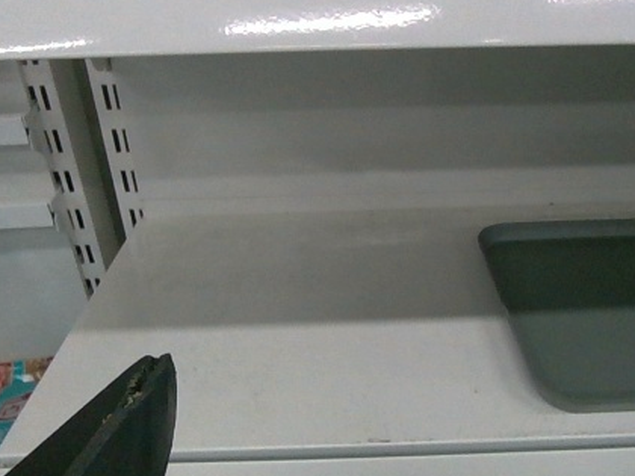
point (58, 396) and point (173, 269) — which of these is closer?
point (58, 396)

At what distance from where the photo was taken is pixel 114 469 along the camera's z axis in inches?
3.27

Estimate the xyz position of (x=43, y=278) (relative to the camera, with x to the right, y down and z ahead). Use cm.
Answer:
(-31.7, 4.7, 73.8)

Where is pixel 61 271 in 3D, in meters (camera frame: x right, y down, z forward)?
(-0.295, 0.038, 0.735)

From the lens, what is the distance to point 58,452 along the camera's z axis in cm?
7.8

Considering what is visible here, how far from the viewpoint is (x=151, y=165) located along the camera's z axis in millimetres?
675

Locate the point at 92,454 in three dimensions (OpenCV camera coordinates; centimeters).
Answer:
(-2.8, 2.7, 7.8)

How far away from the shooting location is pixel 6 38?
0.250 metres

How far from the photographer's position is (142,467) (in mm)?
92

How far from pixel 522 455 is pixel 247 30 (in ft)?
1.028

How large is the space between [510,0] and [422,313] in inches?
12.72

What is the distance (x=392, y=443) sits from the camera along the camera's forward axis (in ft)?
1.314

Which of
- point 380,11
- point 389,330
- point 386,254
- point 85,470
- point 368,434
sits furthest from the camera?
point 386,254

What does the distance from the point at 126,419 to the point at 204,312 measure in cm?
47.0

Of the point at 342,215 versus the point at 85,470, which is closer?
the point at 85,470

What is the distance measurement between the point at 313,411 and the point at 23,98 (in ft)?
1.439

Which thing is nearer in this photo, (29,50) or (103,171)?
(29,50)

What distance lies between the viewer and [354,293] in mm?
553

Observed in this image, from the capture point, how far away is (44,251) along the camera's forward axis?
720 millimetres

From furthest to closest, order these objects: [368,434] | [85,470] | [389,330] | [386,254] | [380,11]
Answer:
1. [386,254]
2. [389,330]
3. [368,434]
4. [380,11]
5. [85,470]

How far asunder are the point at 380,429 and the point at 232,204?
1.164ft

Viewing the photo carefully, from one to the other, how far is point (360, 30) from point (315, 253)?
38.7 centimetres

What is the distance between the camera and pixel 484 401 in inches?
16.72
